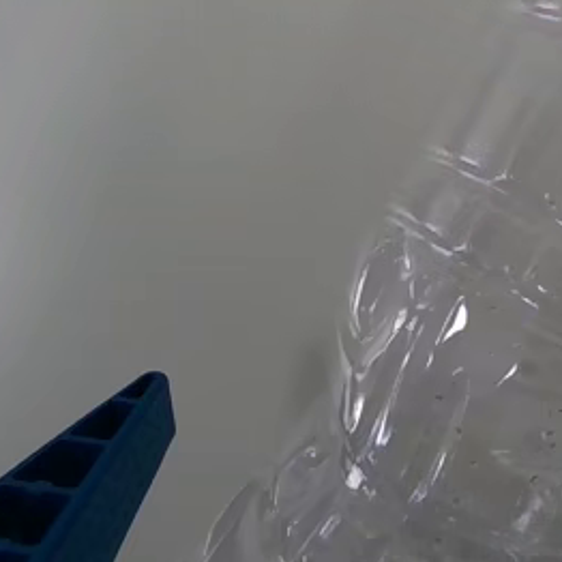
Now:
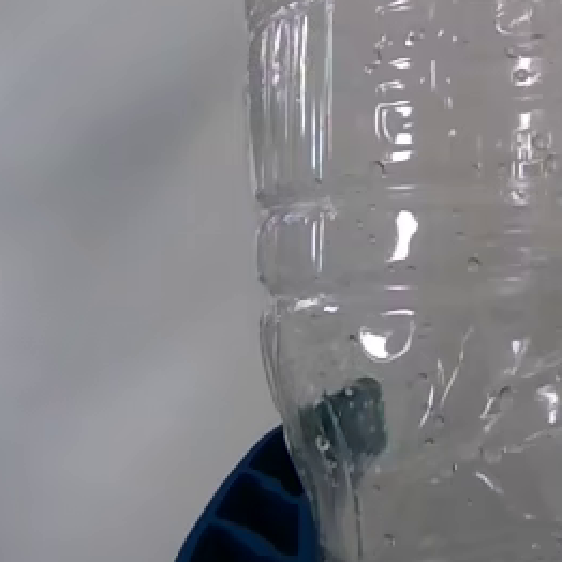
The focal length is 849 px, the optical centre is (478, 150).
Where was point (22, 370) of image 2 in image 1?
out of view
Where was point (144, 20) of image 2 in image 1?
out of view
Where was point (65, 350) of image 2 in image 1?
out of view
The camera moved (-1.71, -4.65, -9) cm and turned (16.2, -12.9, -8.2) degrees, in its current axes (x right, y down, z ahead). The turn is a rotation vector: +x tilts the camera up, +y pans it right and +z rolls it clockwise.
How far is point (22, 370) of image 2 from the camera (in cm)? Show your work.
Match in image 1: out of view, so can't triangulate
Estimated depth ~ 40.6 cm
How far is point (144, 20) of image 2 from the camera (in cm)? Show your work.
Match in image 1: out of view, so can't triangulate
Estimated depth ~ 55.4 cm
